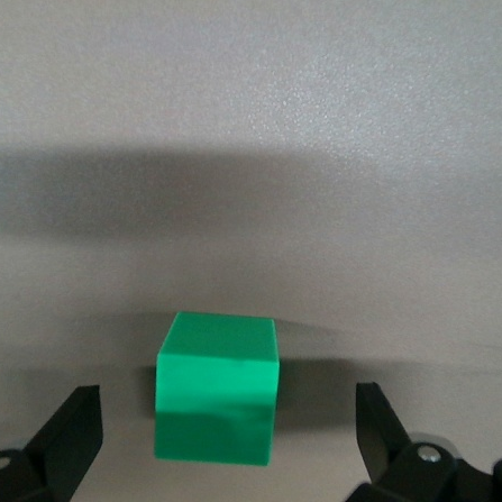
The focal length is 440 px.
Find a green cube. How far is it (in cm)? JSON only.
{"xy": [215, 404], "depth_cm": 12.3}
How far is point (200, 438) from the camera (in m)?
0.125
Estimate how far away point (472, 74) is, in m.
0.136
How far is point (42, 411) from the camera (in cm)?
15.8
